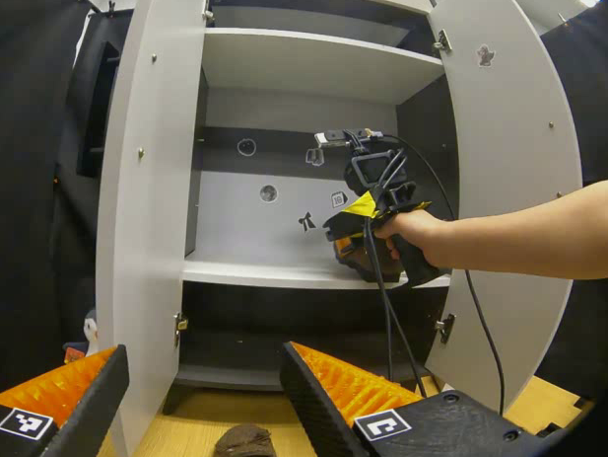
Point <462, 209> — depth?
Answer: 20.1 inches
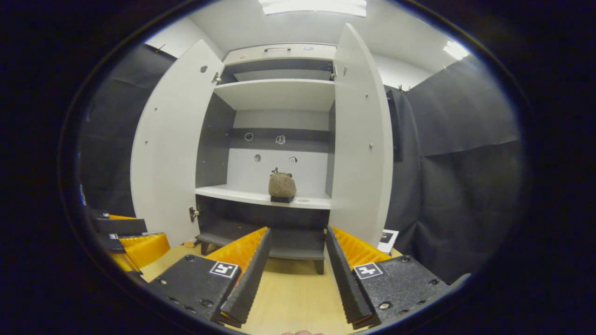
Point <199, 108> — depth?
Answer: 15.3 inches
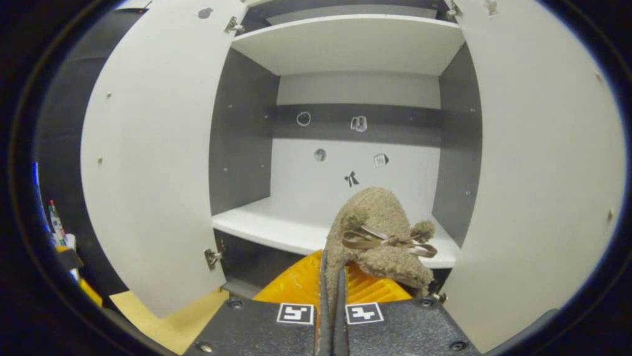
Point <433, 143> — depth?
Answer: 17.4 inches
